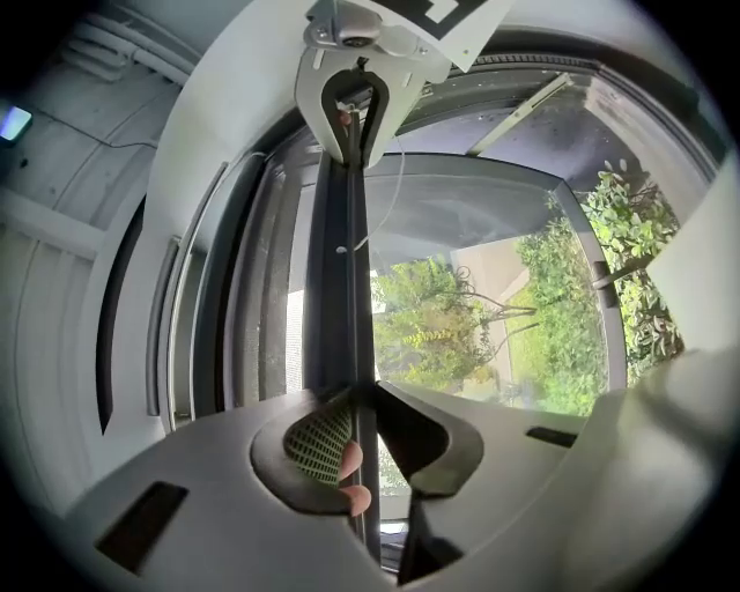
### what is distance of the spot at 325,162 to the camera
144 mm

### What's the distance to the bar seen at 343,301 from the camera position? If it isn't there, say "none".
116 mm

### distance camera the spot at 268,302
258 mm

